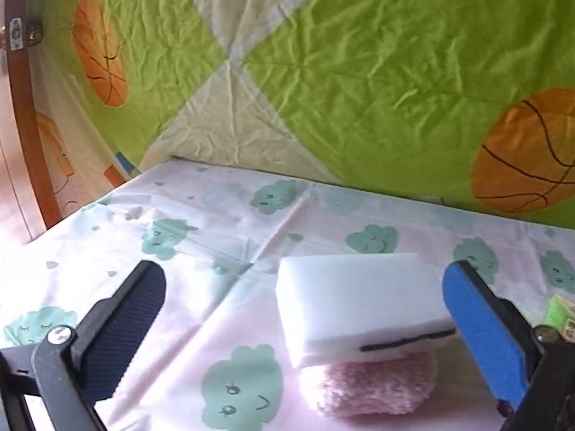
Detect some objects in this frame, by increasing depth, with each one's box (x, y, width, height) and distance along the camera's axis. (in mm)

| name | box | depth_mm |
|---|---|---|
| pink fuzzy cloth | [300, 351, 137, 66] | 132 |
| white foam block | [276, 254, 179, 114] | 142 |

